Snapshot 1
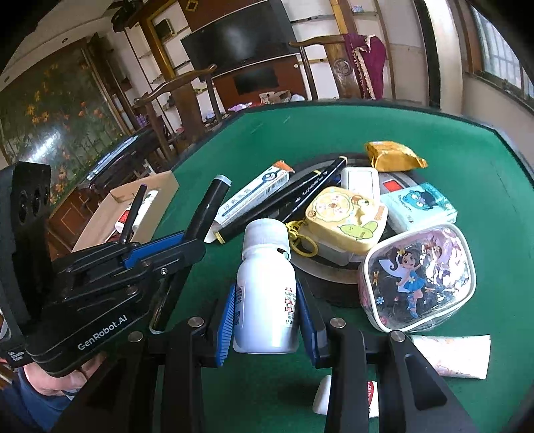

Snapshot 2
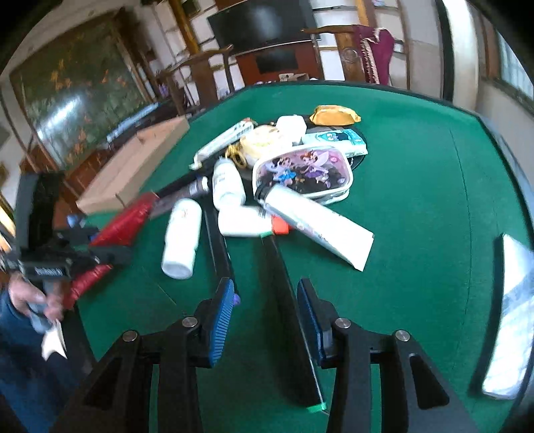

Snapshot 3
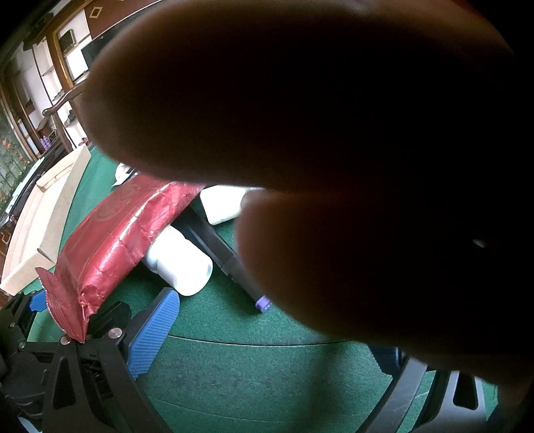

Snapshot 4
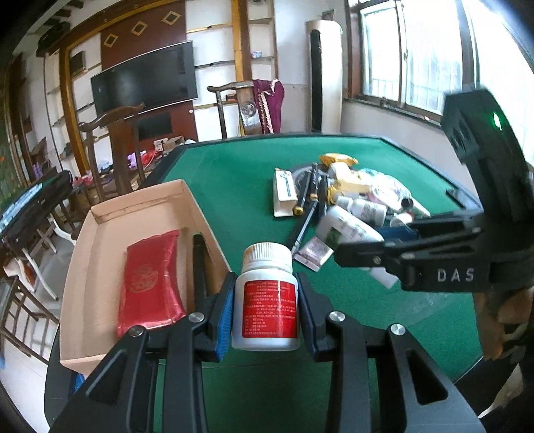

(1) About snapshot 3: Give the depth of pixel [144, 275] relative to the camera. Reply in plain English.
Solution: Pixel [144, 275] sits about 0.16 m away.
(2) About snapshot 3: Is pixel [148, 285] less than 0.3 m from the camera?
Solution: Yes
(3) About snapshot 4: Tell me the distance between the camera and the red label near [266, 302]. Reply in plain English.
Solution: I'd say 0.09 m.
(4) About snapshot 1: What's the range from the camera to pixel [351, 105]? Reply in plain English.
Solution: Roughly 0.43 m from the viewpoint.
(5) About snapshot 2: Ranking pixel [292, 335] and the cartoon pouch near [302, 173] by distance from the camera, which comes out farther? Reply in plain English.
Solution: Probably the cartoon pouch near [302, 173].
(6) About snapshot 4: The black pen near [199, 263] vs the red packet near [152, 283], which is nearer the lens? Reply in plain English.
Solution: Going with the red packet.
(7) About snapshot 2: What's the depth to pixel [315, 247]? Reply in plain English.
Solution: That's 0.17 m.
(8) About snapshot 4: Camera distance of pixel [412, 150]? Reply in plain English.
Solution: Estimated at 1.18 m.
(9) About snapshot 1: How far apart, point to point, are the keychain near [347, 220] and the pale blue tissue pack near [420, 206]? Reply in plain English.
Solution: Best guess: 0.09 m.
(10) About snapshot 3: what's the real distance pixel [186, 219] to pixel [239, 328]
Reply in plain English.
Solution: Best guess: 0.10 m.
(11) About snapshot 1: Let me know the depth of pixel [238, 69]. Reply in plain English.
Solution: Depth: 1.75 m.
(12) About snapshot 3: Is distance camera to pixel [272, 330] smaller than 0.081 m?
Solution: No
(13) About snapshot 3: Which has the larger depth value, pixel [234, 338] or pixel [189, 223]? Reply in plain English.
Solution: Looks like pixel [189, 223].
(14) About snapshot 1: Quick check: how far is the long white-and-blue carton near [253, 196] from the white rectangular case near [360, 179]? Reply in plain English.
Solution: About 0.12 m.
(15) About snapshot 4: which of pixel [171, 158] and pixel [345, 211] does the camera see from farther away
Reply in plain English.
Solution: The more distant is pixel [171, 158].
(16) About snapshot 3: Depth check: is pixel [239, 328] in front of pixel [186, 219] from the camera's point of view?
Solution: Yes
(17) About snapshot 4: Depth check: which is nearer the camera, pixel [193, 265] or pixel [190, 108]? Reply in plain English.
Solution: Pixel [193, 265] is closer to the camera.
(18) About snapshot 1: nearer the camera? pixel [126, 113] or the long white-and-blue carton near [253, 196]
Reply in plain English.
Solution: I'd say the long white-and-blue carton near [253, 196].
